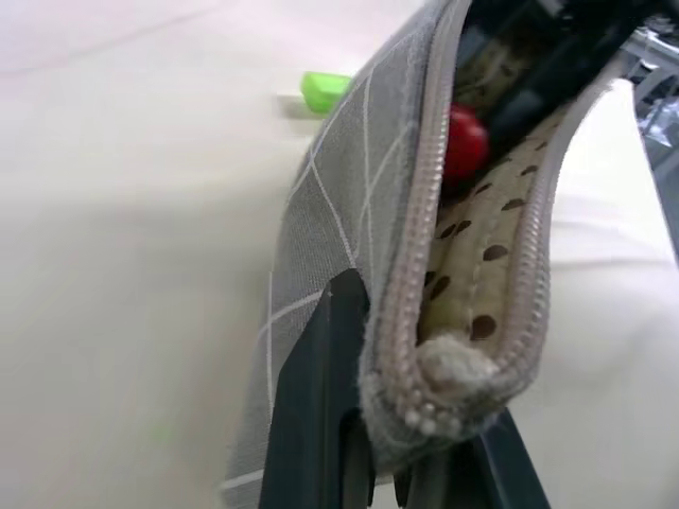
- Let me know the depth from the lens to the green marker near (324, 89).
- Roughly 10.3 in.
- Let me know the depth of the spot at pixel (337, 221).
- Roughly 4.3 in.
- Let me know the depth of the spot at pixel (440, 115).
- Roughly 3.0 in.
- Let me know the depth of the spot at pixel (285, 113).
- Roughly 9.9 in.
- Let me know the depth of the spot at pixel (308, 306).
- Roughly 4.2 in.
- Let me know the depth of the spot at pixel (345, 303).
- Roughly 3.0 in.
